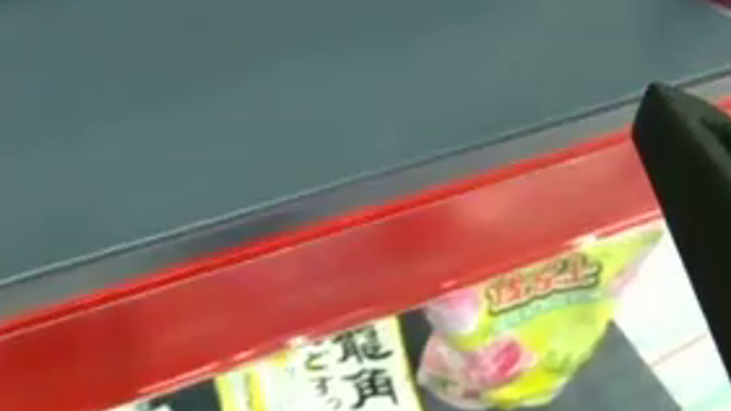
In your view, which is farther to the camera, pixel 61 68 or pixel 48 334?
pixel 61 68

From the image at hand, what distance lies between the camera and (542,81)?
0.312m

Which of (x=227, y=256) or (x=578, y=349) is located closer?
(x=227, y=256)

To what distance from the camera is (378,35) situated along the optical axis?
12.66 inches

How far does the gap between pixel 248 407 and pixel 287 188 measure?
1.335ft

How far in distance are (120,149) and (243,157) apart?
4.1 cm

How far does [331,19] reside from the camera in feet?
1.067

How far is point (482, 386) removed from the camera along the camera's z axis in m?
0.658

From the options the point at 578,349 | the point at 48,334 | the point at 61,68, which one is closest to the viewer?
the point at 48,334

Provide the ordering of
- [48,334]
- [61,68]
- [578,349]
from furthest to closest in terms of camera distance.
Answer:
[578,349] → [61,68] → [48,334]

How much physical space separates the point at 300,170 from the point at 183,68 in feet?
0.211

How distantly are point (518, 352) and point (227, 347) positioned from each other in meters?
0.410

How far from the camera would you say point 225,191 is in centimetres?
26.5

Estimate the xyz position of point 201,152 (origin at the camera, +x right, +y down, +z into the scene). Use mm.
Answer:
(-54, -17, 275)

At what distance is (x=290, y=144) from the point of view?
0.923 ft

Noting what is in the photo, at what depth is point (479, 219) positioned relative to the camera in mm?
286

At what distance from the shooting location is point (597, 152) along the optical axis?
0.976 ft

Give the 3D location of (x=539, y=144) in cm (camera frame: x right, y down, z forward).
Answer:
(5.6, -2.1, 29.4)

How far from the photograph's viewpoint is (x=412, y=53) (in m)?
0.316

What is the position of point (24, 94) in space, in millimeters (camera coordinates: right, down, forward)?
(-120, -39, 285)

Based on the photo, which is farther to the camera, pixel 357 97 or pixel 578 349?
pixel 578 349

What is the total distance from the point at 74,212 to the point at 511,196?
140 mm

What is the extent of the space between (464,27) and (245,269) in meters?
0.136
